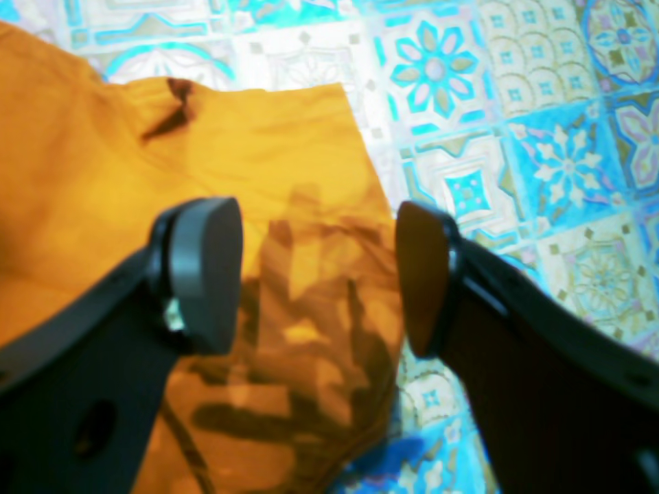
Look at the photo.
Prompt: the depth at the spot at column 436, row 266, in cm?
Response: About 9.2cm.

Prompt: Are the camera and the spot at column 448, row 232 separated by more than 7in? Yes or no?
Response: No

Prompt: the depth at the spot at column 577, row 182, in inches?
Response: About 11.6in from the camera.

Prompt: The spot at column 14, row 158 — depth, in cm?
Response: 18.8cm, roughly.

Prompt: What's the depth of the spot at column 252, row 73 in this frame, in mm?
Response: 231mm from the camera.

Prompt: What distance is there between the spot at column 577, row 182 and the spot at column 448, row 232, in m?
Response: Somewhere around 0.265m.

